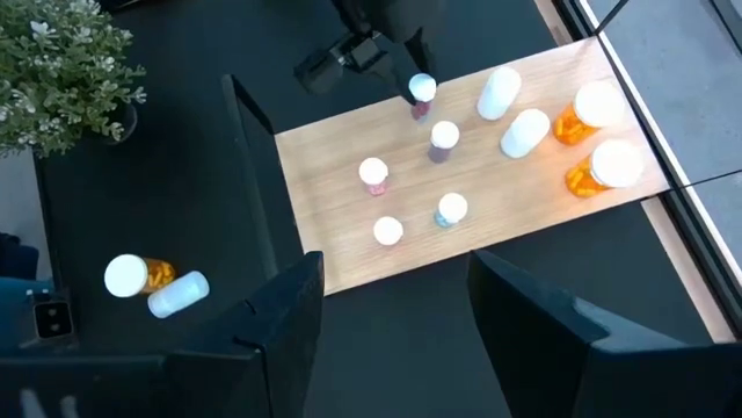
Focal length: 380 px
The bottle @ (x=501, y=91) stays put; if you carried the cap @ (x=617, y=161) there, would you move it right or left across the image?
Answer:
left
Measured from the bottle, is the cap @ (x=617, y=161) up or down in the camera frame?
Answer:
down
